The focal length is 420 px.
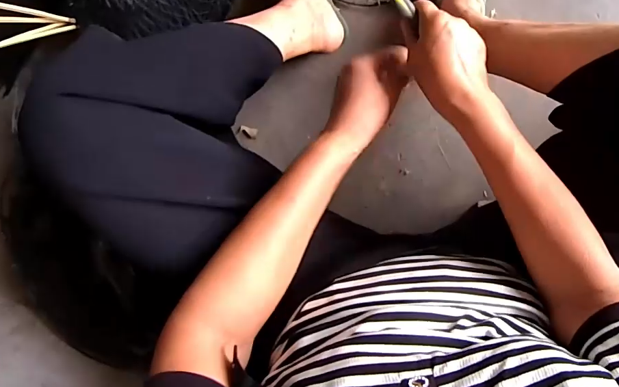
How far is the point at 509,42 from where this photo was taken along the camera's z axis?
44.0cm

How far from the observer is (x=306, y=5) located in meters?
0.545

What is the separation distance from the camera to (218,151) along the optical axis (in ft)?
1.332

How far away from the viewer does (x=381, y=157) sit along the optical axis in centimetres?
67.0

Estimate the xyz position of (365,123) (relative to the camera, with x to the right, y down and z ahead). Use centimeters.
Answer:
(5.0, -6.3, 37.4)

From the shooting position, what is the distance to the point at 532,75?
419mm

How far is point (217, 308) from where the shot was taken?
1.061 ft

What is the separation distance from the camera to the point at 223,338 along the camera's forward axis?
1.058ft

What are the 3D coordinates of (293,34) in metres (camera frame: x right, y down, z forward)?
(-0.027, -0.206, 0.531)

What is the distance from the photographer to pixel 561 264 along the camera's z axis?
288mm

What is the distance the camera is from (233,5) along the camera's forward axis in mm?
625

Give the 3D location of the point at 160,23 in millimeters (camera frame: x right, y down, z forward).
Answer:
(-249, -251, 601)
